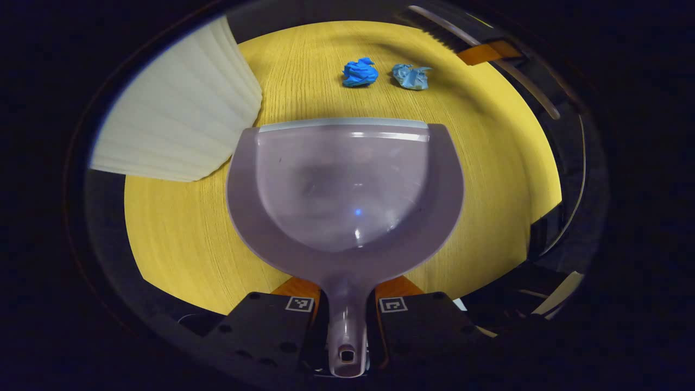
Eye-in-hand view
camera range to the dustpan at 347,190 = 6.1in
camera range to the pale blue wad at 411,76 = 6.8in
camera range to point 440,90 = 7.8in
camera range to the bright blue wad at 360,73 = 6.4in
